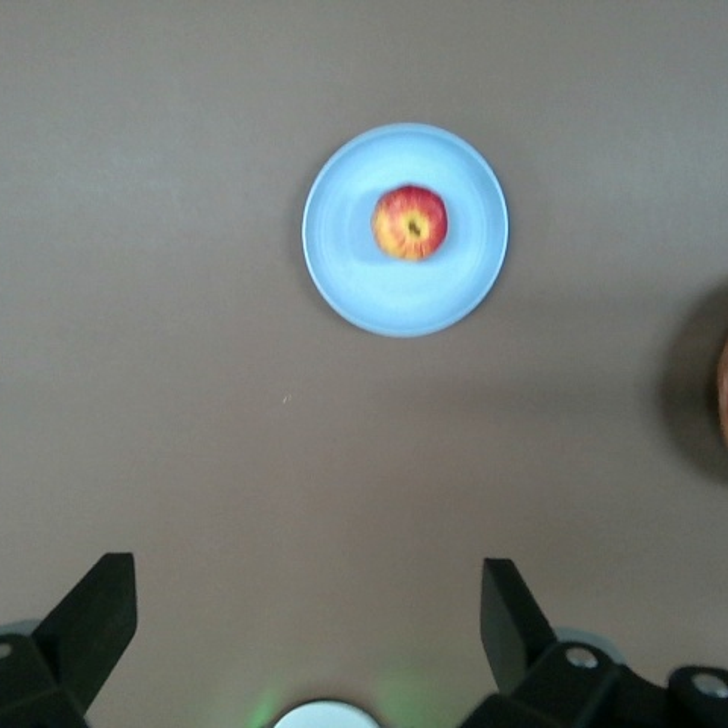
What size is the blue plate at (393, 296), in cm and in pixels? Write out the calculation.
Real span ≈ 20.0 cm
Opposite edges: (404, 125), (404, 335)
Span in pixels = 335 - 125 = 210 px
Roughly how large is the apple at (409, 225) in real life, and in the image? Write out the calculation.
Real span ≈ 6.5 cm
Opposite edges: (409, 185), (409, 260)
Span in pixels = 260 - 185 = 75 px
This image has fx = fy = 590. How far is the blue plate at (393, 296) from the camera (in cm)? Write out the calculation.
Depth = focal length × real span / span in pixels = 590 × 20.0 / 210 = 56.2 cm
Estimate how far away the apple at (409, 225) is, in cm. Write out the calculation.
Depth = focal length × real span / span in pixels = 590 × 6.5 / 75 = 51.1 cm
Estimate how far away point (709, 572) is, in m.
0.671
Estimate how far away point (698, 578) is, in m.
0.673
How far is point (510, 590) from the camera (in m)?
0.132
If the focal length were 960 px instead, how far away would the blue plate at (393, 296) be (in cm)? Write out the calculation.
Depth = focal length × real span / span in pixels = 960 × 20.0 / 210 = 91.4 cm
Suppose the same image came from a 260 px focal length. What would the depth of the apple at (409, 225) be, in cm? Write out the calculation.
Depth = focal length × real span / span in pixels = 260 × 6.5 / 75 = 22.5 cm
